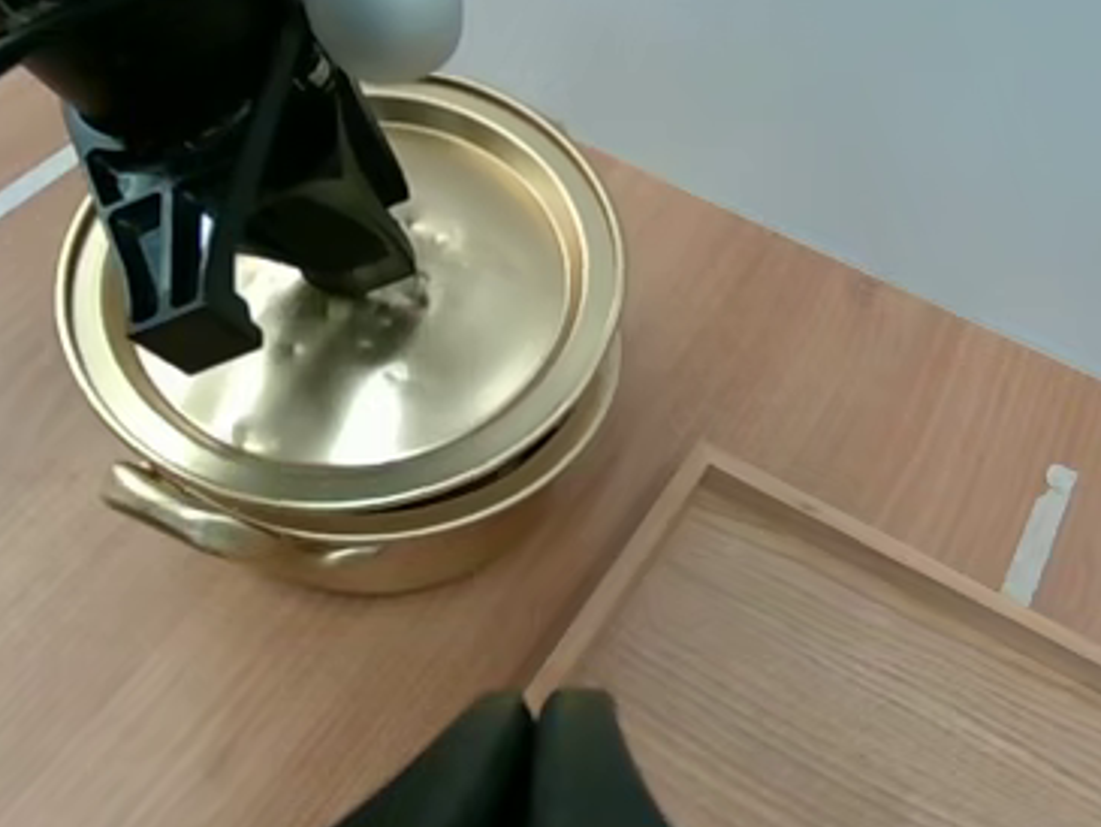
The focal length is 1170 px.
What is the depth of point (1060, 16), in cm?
41.2
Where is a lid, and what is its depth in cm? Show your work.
Location: (381, 399)
Edges: (103, 417), (607, 206)
Size in the image = √((607 − 103)² + (417 − 206)²) = 546 px
True size ≈ 16.6 cm
Distance = focal length × true size ÷ size in the image = 1170 × 16.6 ÷ 546 = 35.6 cm
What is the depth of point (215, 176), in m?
0.242
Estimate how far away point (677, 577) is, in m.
0.415
